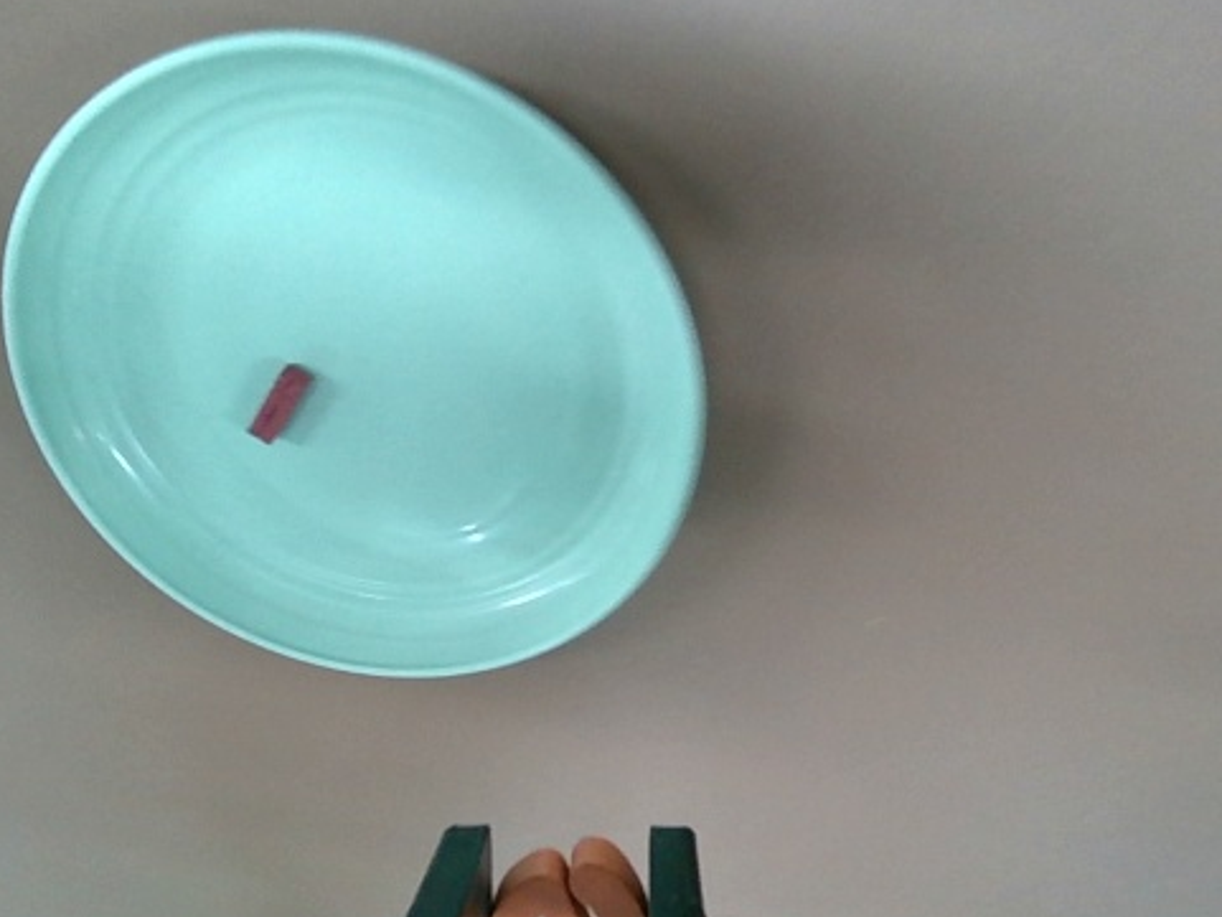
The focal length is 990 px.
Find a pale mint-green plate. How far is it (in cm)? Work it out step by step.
Pixel: (329, 204)
Edges: (25, 189), (682, 517)
Apparent span = sqrt((682 - 25)^2 + (517 - 189)^2) = 734 px
Physical span: about 19.4 cm
Depth = focal length * physical span / apparent span = 990 * 19.4 / 734 = 26.2 cm
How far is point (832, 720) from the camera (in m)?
0.363
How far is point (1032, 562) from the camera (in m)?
0.323
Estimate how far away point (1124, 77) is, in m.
0.246
